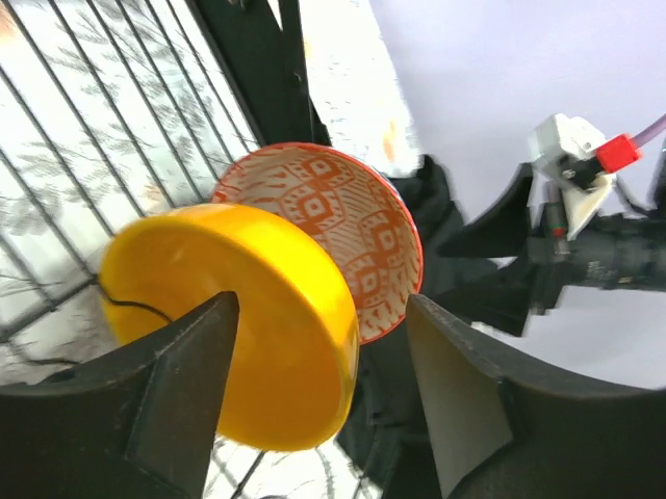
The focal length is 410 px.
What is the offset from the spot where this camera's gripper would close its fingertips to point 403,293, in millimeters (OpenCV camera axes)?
(42, 3, 61)

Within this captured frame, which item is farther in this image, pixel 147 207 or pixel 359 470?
pixel 359 470

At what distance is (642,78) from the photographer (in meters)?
0.477

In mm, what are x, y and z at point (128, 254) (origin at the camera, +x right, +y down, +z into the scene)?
(-74, 0, 152)

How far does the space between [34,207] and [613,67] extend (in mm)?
597

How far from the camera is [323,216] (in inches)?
9.82

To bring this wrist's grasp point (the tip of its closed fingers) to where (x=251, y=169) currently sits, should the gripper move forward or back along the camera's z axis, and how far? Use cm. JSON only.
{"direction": "forward", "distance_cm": 5.7}

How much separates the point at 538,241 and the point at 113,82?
0.934 ft

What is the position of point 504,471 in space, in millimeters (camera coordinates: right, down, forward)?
(32, 39, 71)

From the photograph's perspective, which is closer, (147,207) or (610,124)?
(147,207)

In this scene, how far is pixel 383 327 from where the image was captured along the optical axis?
0.704 ft

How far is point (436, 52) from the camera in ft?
1.811

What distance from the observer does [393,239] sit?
8.99 inches

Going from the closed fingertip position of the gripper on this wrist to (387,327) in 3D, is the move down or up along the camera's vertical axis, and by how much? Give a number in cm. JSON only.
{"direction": "down", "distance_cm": 2.1}

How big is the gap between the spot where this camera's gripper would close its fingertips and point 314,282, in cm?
1.9

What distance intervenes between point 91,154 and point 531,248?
0.278 meters

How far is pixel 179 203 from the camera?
9.04 inches

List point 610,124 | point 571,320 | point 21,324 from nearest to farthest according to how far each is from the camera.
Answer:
1. point 21,324
2. point 610,124
3. point 571,320

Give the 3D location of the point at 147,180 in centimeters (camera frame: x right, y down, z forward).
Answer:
(-9.4, -3.9, 21.6)

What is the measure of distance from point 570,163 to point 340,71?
0.843 ft

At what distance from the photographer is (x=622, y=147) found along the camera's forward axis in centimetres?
23.9

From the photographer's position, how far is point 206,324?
0.376 feet

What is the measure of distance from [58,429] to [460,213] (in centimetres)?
53.1

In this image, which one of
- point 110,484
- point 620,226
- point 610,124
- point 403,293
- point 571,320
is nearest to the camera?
point 110,484

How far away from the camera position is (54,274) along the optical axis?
172 mm

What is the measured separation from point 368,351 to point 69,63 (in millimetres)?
258

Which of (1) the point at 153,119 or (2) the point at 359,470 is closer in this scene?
(1) the point at 153,119
